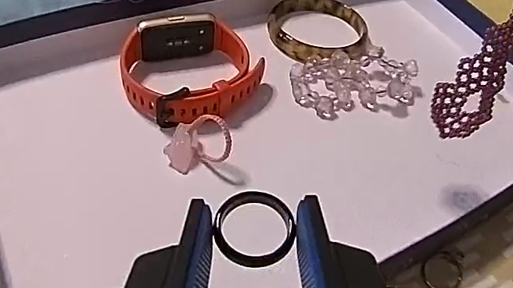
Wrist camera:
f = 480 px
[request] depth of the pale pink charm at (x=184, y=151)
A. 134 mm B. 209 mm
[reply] B.
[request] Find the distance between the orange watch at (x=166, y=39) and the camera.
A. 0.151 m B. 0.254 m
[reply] B.
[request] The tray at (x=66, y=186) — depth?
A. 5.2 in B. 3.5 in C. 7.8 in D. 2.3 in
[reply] C.
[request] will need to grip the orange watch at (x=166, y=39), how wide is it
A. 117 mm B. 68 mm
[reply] B.
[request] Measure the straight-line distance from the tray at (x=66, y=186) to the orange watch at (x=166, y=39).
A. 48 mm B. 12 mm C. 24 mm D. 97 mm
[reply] D.
